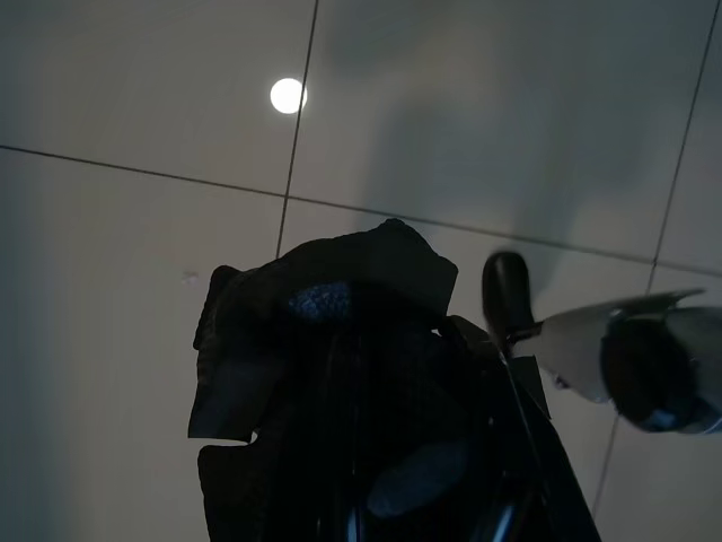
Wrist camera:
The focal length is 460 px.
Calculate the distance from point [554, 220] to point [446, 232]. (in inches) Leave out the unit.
7

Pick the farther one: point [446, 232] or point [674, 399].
point [446, 232]

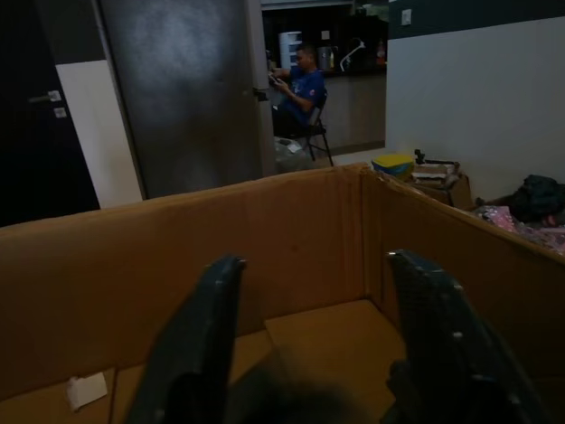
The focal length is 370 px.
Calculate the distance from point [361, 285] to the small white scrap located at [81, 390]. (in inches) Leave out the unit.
16

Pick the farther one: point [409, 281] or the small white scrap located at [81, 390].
small white scrap located at [81, 390]

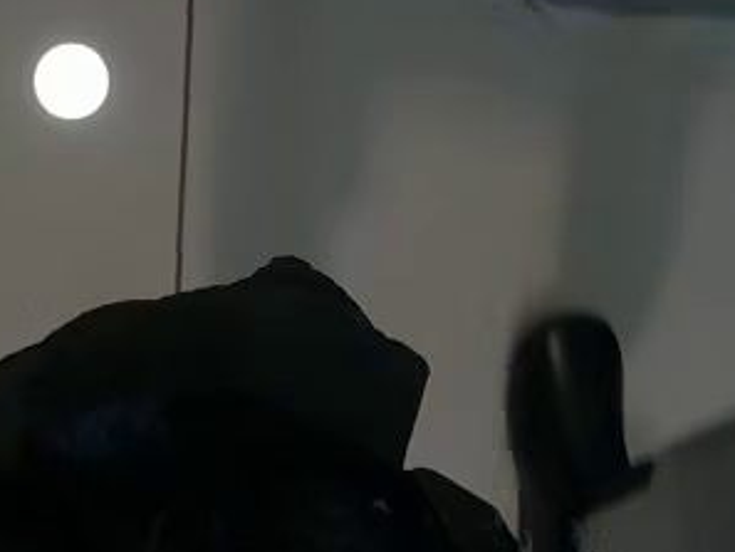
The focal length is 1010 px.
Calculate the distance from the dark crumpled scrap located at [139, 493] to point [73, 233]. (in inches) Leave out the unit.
22

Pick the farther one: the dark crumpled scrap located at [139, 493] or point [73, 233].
point [73, 233]

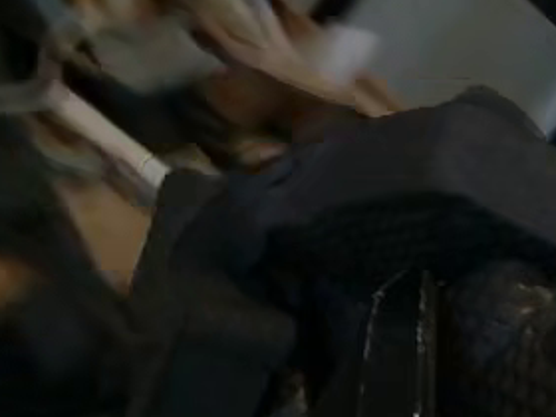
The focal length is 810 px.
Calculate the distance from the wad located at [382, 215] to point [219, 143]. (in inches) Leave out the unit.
17

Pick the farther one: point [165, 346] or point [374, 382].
point [165, 346]

